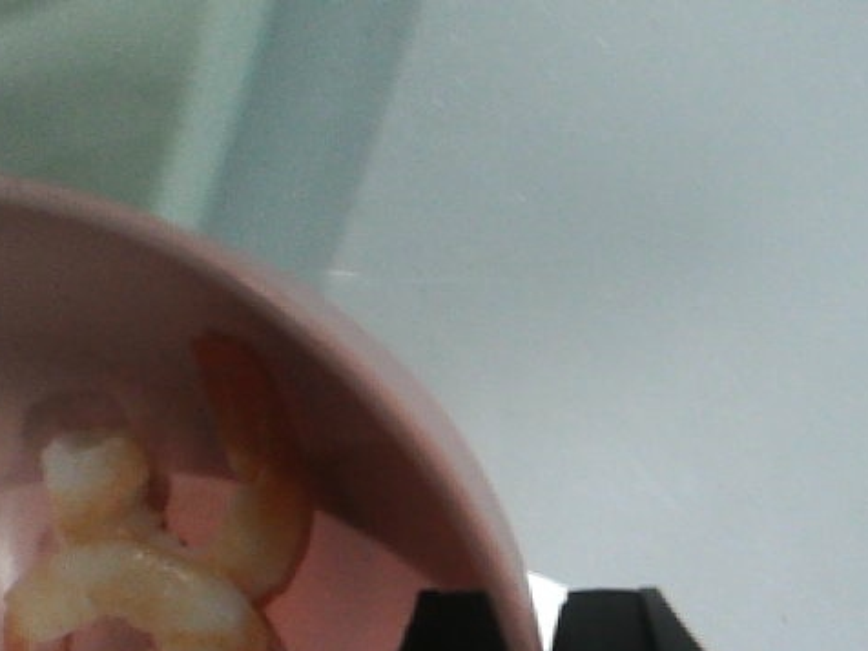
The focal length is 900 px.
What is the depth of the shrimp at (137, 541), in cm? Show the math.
Physical size ≈ 3.9 cm
Endpoints: (55, 521), (287, 579)
Size in pixels = √((287 − 55)² + (579 − 521)²) = 239 px
Depth = focal length × physical size ÷ size in pixels = 900 × 3.9 ÷ 239 = 14.7 cm
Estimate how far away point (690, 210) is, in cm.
22.7
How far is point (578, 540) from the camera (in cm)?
23.4
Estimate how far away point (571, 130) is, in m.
0.222
